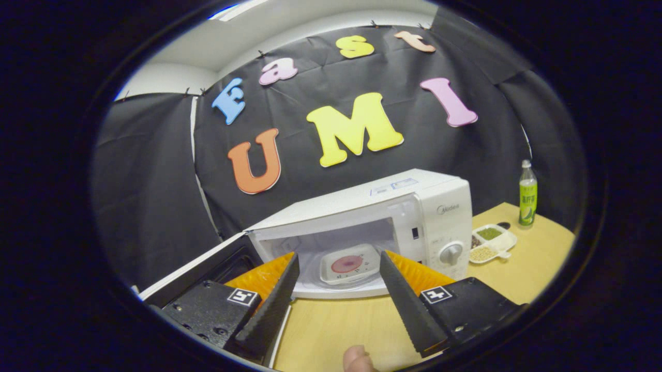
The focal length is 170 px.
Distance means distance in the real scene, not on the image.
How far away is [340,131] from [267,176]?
379 mm

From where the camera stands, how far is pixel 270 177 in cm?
68.3

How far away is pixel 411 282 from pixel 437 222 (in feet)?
0.457

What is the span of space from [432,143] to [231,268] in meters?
0.745

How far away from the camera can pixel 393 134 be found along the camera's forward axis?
0.590 metres

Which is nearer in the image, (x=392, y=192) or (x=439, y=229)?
(x=439, y=229)

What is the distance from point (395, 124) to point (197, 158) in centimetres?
106.7

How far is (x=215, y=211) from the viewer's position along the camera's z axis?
2.404ft

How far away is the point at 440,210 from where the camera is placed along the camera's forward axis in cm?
18.7

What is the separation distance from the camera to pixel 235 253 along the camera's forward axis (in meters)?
0.229

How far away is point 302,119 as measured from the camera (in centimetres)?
66.0

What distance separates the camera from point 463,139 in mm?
515

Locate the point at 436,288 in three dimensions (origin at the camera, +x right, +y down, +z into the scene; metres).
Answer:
(0.060, 0.066, 0.066)

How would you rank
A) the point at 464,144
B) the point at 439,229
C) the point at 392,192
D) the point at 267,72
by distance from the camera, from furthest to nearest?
the point at 267,72 → the point at 464,144 → the point at 392,192 → the point at 439,229

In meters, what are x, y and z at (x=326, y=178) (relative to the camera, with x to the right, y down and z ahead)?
(-0.025, -0.047, 0.652)

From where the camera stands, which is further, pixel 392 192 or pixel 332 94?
pixel 332 94

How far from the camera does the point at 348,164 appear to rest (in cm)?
63.4

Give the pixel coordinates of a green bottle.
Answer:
(526, 196)

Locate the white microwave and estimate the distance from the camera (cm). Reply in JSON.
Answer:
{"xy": [445, 206], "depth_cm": 18.5}
